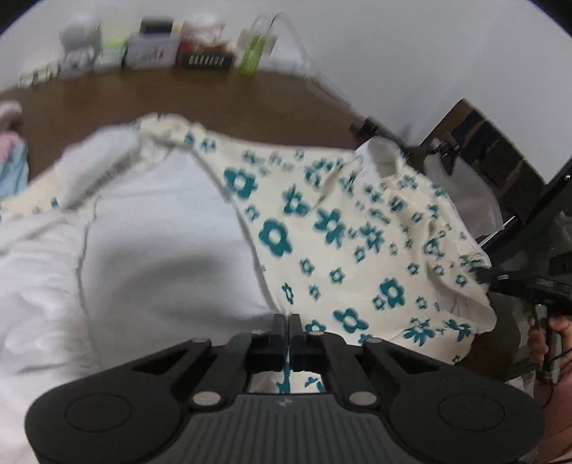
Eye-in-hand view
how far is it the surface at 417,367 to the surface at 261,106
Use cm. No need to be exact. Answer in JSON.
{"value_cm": 40}
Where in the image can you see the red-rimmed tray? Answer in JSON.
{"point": null}
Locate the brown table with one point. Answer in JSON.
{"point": [143, 96]}
